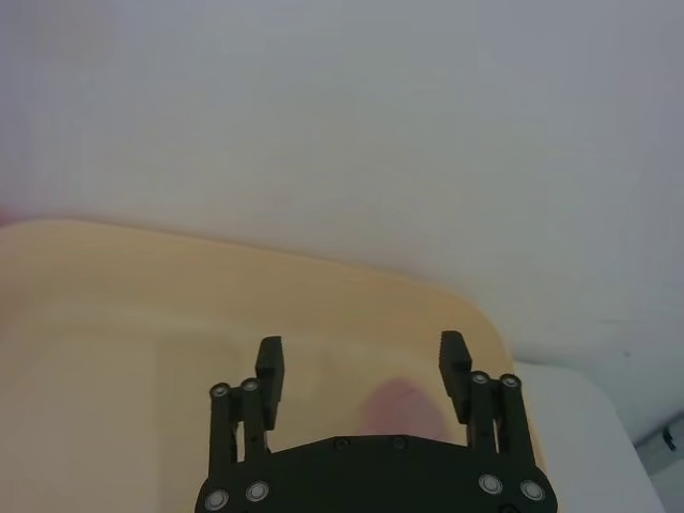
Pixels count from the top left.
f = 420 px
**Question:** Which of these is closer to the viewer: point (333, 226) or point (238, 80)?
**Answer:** Point (238, 80).

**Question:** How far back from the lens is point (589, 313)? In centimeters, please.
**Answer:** 35.0 cm.

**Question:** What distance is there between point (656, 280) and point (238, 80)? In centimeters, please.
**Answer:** 33.0 cm.

